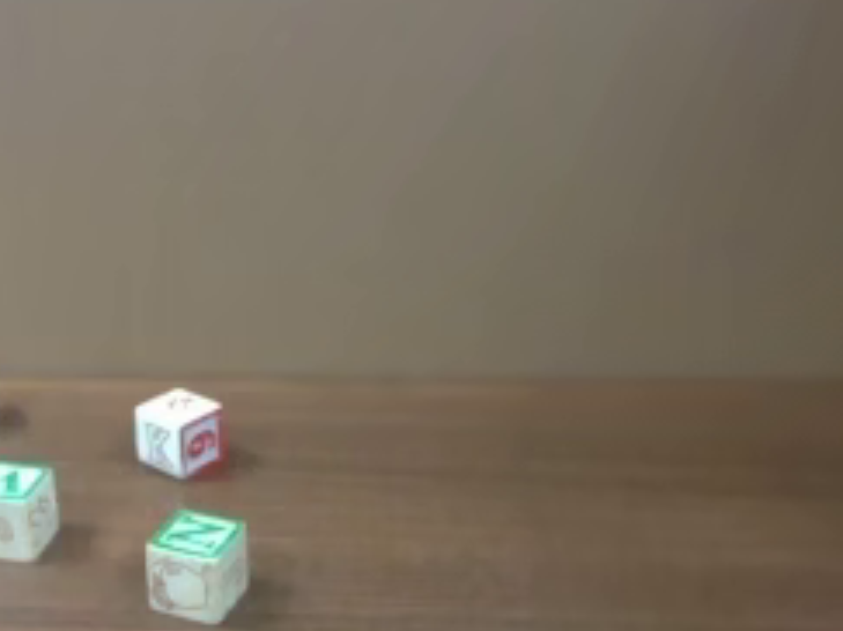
Measure the width of the cube at (199, 546) from the image. (Unit: m)
I'd say 0.04 m.
What is the depth value of the cube at (199, 546)? (Unit: m)
It's roughly 0.42 m from the lens.
